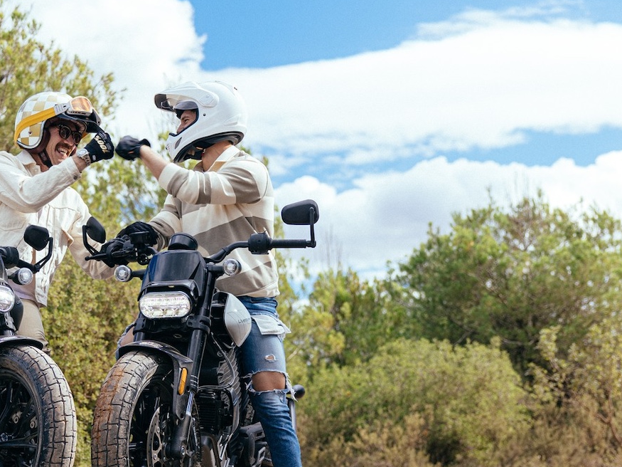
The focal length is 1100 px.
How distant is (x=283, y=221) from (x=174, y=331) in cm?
74

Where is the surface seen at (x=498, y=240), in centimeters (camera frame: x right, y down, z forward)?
(293, 12, 1802)

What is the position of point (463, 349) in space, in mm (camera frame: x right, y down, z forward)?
(1827, 1403, 13635)

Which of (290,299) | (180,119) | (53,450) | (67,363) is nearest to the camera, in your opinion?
(53,450)

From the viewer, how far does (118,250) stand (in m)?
5.73

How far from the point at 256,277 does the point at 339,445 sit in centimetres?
657

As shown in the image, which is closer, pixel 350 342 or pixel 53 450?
pixel 53 450

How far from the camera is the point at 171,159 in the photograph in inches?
235

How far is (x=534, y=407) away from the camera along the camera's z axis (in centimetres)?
1329

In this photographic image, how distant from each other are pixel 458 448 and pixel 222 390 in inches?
293

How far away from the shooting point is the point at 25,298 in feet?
19.0

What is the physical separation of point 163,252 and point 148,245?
0.50 meters

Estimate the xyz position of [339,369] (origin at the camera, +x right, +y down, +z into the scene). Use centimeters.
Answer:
(33, 164, 1335)

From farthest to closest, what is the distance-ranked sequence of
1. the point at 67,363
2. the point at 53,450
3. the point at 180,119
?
the point at 67,363, the point at 180,119, the point at 53,450

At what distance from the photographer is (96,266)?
5.93 meters

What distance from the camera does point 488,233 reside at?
17.4 m

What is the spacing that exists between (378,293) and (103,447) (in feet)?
45.6

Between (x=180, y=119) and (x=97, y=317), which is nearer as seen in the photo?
(x=180, y=119)

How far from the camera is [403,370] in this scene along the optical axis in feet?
41.9

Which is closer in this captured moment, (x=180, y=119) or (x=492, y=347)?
(x=180, y=119)

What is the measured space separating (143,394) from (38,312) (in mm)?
948

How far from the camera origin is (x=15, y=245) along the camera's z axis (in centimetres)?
583

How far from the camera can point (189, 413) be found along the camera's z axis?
5115 millimetres
